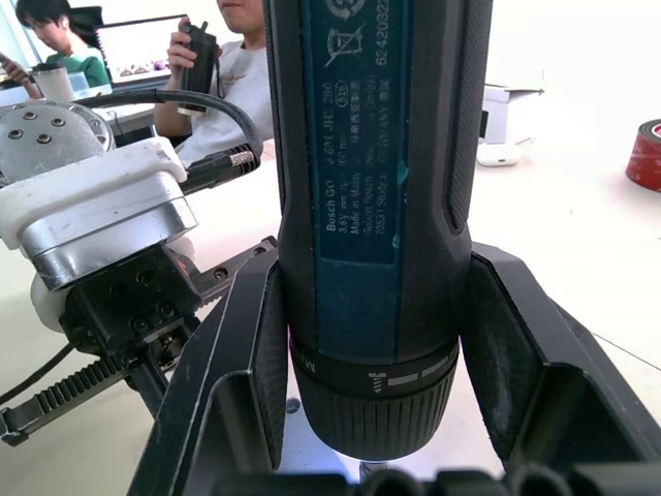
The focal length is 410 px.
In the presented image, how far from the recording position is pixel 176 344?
0.520ft

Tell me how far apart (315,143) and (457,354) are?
0.06 m

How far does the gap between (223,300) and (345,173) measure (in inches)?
1.23

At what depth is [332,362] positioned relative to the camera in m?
0.08

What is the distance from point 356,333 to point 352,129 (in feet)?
0.12

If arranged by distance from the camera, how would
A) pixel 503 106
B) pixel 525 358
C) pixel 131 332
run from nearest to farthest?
pixel 525 358, pixel 131 332, pixel 503 106

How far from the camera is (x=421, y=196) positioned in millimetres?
64

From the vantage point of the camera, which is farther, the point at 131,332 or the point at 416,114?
the point at 131,332

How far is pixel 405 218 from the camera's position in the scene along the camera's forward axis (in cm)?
6.5

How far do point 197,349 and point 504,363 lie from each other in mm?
49

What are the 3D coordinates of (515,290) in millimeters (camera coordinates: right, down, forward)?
(31, 8, 67)

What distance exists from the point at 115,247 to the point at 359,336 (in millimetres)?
73

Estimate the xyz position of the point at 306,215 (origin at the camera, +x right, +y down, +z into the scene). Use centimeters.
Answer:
(-0.4, -0.5, 6.9)

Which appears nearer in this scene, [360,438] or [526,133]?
[360,438]

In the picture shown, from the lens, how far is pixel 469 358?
82 mm

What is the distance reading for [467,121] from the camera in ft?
0.21

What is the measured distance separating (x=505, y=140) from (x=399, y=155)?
558 millimetres

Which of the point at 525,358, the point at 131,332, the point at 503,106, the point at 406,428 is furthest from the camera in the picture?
the point at 503,106

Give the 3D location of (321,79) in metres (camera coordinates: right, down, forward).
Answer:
(-0.001, -0.025, 0.061)

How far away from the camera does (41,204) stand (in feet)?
0.34

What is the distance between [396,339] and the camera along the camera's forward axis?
75mm

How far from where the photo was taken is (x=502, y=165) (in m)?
0.51

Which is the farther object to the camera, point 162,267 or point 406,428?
point 162,267
